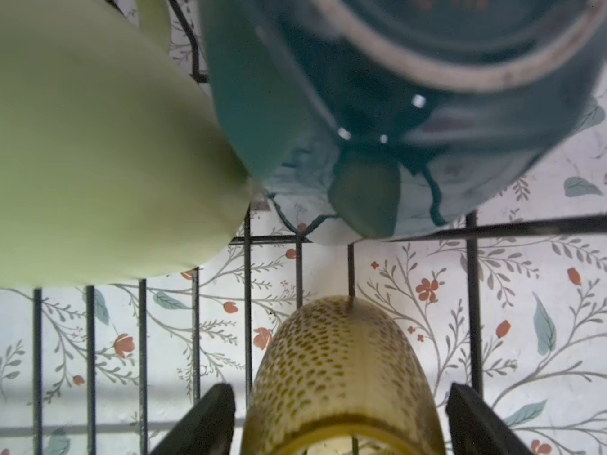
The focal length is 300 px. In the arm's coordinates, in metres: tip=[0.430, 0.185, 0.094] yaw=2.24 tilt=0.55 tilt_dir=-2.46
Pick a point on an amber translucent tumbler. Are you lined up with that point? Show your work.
Amber translucent tumbler: pixel (322, 410)
Spot straight below the gripper: (341, 337)
Gap right in the image ≈ -0.004 m
Gap up in the image ≈ 0.010 m, ignoring height (the point only appears below the landing spot because of the viewpoint)
Image right, in the arm's axes = (cos(yaw), sin(yaw)) = (cos(2.24), sin(2.24)) = (-0.620, 0.784)
Image up, in the arm's axes = (-sin(yaw), cos(yaw)) = (-0.784, -0.620)
Move = gap right × image right + gap up × image up = -0.004 × (-0.620, 0.784) + 0.010 × (-0.784, -0.620) = (-0.005, -0.009) m
Goal = tip + move = (0.430, 0.185) + (-0.005, -0.009) = (0.425, 0.176) m
Length of the move = √((-0.005)² + (-0.009)²) = 0.010 m
Lined up (within 0.02 m)? 0.010 < 0.02, so yes
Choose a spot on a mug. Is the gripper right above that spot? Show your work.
Mug: pixel (82, 180)
Spot straight below the gripper: (341, 337)
Gap right in the image ≈ -0.052 m
Gap up in the image ≈ 0.057 m
Image right, in the arm's axes = (cos(yaw), sin(yaw)) = (cos(2.24), sin(2.24)) = (-0.620, 0.784)
Image up, in the arm's axes = (-sin(yaw), cos(yaw)) = (-0.784, -0.620)
Move = gap right × image right + gap up × image up = -0.052 × (-0.620, 0.784) + 0.057 × (-0.784, -0.620) = (-0.012, -0.076) m
Goal = tip + move = (0.430, 0.185) + (-0.012, -0.076) = (0.418, 0.109) m
Length of the move = √((-0.012)² + (-0.076)²) = 0.077 m
Lined up (within 0.02 m)? 0.077 ≥ 0.02, so no
